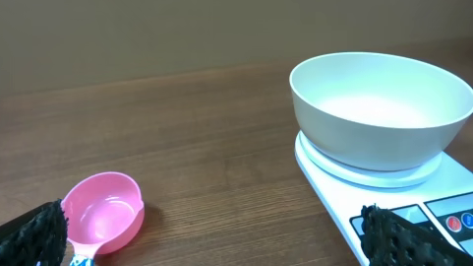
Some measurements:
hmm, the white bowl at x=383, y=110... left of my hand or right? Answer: right
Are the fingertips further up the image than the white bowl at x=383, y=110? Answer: No.
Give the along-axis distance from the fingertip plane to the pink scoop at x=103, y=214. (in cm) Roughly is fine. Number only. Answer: 16
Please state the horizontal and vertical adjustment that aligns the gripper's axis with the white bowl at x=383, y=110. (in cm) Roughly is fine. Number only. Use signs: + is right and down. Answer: 19, 9
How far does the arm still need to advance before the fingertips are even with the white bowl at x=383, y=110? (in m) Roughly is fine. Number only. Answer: 0.27
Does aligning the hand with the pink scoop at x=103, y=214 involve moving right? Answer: No.
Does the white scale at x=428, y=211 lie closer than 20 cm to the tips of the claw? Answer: No.
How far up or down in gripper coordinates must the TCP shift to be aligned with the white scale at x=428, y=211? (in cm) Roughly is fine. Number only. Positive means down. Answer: 13
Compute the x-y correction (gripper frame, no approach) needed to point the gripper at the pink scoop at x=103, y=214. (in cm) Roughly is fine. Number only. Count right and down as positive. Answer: -12, 16
